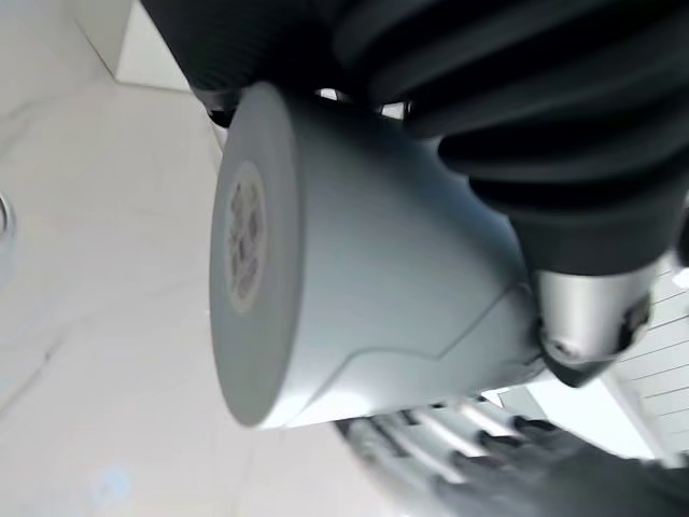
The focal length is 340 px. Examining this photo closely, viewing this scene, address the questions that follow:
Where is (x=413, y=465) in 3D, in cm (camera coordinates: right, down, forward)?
(2.1, 6.4, 11.5)

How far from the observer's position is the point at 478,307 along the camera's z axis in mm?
79

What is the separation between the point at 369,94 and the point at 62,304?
1.687ft

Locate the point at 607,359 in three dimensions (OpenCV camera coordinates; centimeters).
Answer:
(6.4, 2.0, 8.4)

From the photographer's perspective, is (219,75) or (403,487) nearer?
(219,75)

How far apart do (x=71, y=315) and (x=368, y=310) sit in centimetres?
50.2

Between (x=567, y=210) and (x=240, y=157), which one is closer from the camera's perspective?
(x=567, y=210)

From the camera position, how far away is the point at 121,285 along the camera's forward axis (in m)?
0.469

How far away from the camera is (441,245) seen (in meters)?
0.072

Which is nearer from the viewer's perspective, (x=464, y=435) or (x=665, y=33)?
(x=665, y=33)

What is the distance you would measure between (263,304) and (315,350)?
0.052ft

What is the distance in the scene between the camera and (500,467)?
0.116 m

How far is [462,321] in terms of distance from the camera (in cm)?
7.8

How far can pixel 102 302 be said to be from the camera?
1.468 ft

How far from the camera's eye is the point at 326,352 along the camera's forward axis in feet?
0.212

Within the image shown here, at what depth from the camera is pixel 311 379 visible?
6.5cm

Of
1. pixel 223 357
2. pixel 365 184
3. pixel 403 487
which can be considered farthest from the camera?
pixel 403 487

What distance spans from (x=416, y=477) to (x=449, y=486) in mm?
11

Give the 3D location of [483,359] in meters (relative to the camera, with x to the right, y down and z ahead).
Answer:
(0.034, 0.021, 0.085)

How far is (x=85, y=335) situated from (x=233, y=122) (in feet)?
1.537

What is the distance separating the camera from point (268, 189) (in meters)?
0.067

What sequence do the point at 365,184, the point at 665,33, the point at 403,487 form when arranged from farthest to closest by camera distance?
1. the point at 403,487
2. the point at 365,184
3. the point at 665,33

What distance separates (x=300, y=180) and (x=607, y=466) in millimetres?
164
